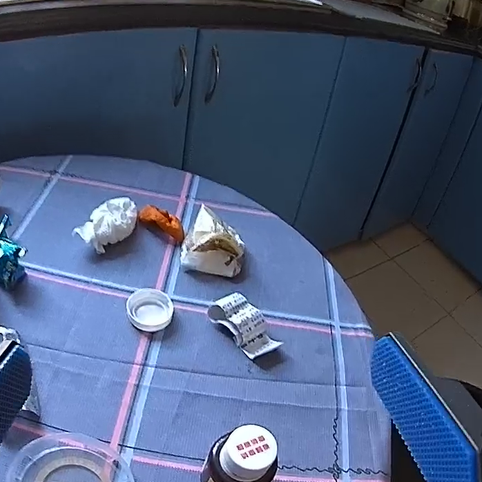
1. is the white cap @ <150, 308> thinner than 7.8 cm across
yep
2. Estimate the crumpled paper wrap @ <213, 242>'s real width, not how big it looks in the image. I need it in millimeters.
~63 mm
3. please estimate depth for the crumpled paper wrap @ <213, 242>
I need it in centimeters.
~41.5 cm
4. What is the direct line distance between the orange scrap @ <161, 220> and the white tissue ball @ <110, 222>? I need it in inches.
~2.2 in
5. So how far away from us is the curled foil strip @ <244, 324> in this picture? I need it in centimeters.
~34.9 cm
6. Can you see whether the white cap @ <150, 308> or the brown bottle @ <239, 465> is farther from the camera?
the white cap
